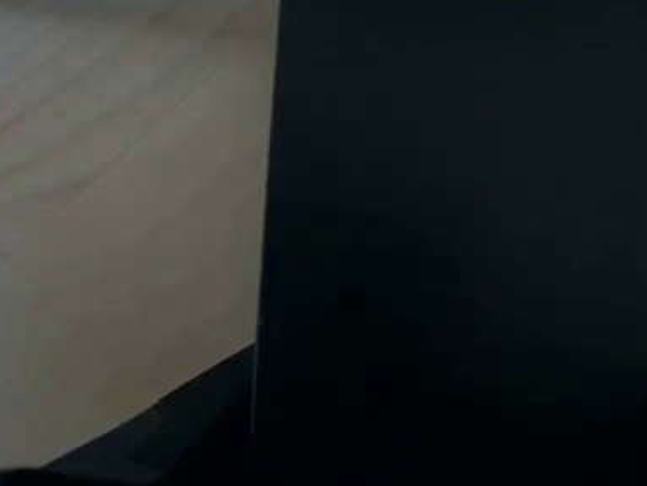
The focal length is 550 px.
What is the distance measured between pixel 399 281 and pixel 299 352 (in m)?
0.02

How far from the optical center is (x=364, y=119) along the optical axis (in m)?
0.08

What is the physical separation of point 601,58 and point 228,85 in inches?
2.93

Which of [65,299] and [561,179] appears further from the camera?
[65,299]

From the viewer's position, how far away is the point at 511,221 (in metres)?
0.08

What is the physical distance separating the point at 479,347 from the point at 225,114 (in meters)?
0.07

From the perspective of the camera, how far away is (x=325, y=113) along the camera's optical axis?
8.2cm

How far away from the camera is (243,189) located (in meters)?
0.12

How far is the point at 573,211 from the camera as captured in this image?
0.259 ft

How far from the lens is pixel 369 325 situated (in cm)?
7.9

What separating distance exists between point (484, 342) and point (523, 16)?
0.159ft

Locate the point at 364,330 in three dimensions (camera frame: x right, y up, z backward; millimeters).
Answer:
(6, -13, -79)

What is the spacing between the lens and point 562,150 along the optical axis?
8.0cm

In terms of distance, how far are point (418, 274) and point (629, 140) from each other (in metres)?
0.04

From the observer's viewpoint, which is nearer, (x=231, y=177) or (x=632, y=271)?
(x=632, y=271)

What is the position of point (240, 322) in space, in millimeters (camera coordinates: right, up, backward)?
(-17, -17, -116)

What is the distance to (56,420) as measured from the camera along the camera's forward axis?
114 mm

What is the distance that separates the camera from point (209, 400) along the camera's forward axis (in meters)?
0.08

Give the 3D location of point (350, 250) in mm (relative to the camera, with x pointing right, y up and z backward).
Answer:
(4, -1, -80)

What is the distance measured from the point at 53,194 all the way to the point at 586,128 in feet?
0.34

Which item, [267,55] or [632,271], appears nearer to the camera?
[632,271]
